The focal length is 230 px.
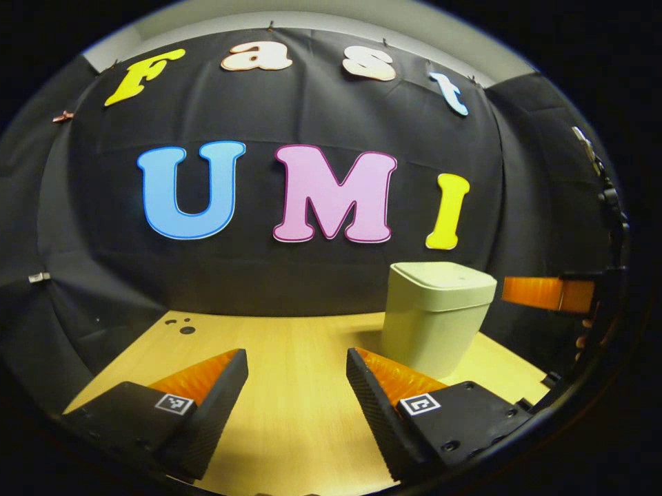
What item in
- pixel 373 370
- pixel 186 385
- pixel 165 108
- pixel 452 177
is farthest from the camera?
pixel 452 177

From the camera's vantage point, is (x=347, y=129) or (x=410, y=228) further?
(x=410, y=228)

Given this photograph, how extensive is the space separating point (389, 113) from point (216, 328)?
39.25 inches

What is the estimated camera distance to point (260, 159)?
1.803 feet

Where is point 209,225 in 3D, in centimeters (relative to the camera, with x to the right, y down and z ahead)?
(-33.6, -7.4, 55.7)

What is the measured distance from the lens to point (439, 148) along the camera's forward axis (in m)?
0.64

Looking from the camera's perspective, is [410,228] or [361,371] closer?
[361,371]

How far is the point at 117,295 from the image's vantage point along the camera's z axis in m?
0.50

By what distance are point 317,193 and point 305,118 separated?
0.867 feet

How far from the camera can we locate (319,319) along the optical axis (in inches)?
30.42

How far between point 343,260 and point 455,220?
0.45 metres

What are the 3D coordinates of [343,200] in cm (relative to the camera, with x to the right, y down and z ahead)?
(3.6, -15.4, 62.1)

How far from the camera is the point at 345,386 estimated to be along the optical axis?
0.42 m

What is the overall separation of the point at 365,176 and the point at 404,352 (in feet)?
1.72

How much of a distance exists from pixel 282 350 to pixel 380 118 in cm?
85.2

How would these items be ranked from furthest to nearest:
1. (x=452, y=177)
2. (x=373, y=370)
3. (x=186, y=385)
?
(x=452, y=177) > (x=373, y=370) > (x=186, y=385)

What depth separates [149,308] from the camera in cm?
59.9

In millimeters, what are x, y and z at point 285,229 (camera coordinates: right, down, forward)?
(-128, -61, 616)

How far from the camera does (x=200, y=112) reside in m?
0.46

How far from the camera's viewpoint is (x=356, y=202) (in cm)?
63.0

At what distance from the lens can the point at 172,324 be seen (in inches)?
23.40

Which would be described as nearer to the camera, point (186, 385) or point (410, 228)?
point (186, 385)

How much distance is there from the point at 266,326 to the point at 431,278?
0.56m
